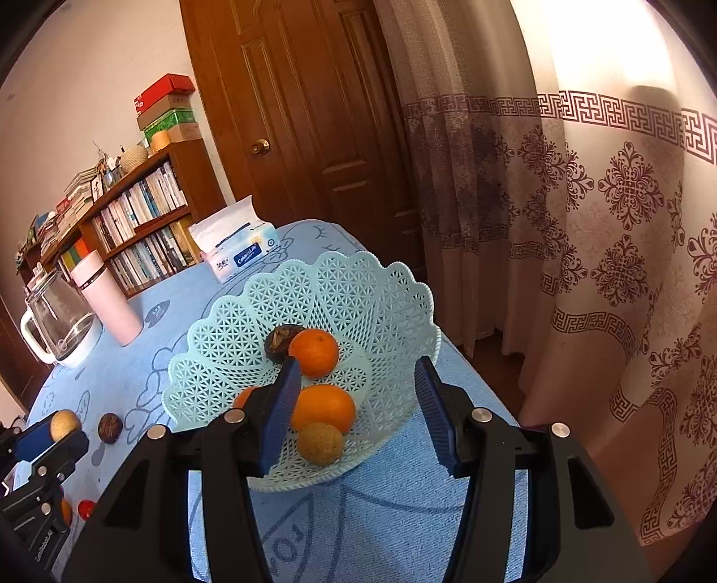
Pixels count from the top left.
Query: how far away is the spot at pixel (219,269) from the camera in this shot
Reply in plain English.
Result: The z-distance from the camera to the spot at pixel (219,269) is 39.4 cm.
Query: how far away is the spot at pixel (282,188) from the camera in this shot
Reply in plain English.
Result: The z-distance from the camera to the spot at pixel (282,188) is 107.9 cm.
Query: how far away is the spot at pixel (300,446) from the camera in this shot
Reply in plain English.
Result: The z-distance from the camera to the spot at pixel (300,446) is 13.0 cm.
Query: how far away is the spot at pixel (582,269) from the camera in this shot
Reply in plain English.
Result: The z-distance from the camera to the spot at pixel (582,269) is 35.7 cm.
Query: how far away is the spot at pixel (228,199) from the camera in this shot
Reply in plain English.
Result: The z-distance from the camera to the spot at pixel (228,199) is 109.9 cm.
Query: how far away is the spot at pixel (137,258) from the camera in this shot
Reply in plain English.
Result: The z-distance from the camera to the spot at pixel (137,258) is 106.6 cm.
